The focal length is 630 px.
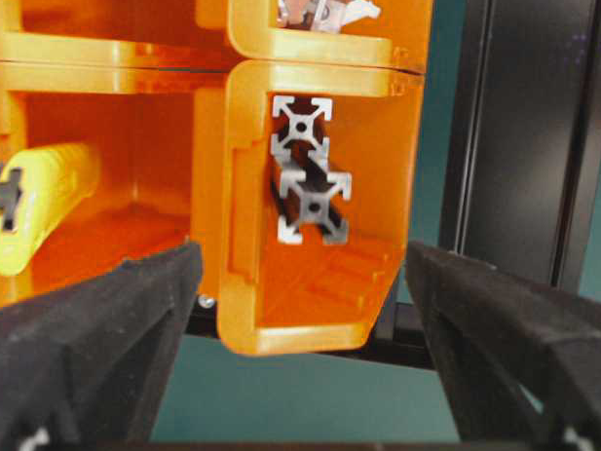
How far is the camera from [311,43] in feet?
0.70

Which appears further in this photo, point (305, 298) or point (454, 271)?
point (305, 298)

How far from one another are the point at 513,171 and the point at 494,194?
0.02m

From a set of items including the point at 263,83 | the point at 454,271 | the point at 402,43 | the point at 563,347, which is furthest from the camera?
the point at 402,43

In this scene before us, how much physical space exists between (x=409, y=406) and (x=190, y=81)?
26.5 centimetres

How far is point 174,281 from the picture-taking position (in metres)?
0.13

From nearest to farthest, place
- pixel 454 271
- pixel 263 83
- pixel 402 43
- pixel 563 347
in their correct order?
pixel 563 347 < pixel 454 271 < pixel 263 83 < pixel 402 43

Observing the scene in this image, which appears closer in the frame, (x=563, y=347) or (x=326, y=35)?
(x=563, y=347)

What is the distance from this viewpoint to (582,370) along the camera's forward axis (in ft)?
0.26

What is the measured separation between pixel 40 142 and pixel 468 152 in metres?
0.23

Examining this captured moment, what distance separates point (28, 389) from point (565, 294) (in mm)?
85

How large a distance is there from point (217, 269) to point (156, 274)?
115mm

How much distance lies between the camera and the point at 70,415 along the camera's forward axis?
0.286 ft

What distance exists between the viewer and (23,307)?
0.330 feet

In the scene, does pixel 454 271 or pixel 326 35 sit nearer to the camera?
pixel 454 271

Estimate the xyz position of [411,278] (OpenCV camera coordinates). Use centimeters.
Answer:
(2.7, 1.3, 15.2)

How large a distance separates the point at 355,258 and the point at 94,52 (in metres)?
0.16

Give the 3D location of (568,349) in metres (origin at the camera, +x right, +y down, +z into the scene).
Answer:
(0.036, 0.016, 0.084)

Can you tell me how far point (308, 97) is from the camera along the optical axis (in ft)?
0.73

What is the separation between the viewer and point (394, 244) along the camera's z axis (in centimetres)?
37.1

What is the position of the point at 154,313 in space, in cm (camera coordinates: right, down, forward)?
(-2.8, 1.7, 12.0)

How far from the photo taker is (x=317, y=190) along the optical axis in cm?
18.3

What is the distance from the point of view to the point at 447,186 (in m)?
0.36
